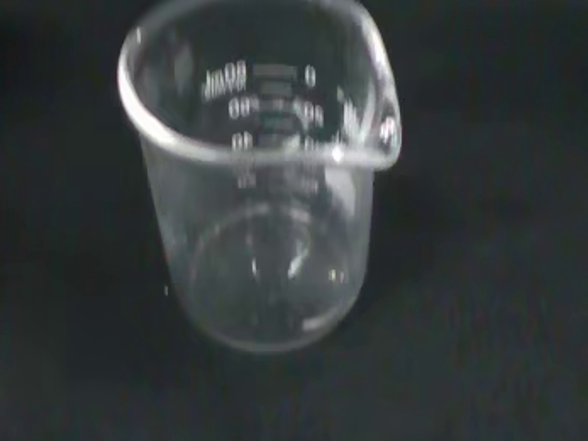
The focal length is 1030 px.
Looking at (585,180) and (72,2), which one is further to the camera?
(72,2)

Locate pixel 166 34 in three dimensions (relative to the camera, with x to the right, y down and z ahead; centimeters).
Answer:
(-2.7, -3.9, 21.8)

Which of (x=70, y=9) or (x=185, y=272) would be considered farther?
(x=70, y=9)

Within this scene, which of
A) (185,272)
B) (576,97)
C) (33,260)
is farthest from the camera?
(576,97)

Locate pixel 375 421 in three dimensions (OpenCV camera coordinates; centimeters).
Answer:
(1.9, 4.7, 24.1)

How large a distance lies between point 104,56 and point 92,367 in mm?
108

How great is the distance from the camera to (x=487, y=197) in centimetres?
28.0

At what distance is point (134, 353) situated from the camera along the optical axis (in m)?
0.253

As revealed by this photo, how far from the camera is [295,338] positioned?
252mm

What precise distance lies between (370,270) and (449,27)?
92 millimetres

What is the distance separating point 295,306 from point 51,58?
4.89 inches

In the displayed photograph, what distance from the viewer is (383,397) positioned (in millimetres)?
245

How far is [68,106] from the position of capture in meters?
0.303

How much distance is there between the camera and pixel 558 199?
279 millimetres

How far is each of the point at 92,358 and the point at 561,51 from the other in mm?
164

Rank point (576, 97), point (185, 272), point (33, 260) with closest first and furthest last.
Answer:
1. point (185, 272)
2. point (33, 260)
3. point (576, 97)

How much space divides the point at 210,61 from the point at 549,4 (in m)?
0.136

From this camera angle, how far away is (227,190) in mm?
206

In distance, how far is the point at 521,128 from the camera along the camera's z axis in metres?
0.295

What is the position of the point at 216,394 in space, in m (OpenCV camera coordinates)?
(-0.019, 0.042, 0.246)

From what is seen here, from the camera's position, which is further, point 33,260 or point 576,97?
point 576,97

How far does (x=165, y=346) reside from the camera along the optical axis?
0.254 metres
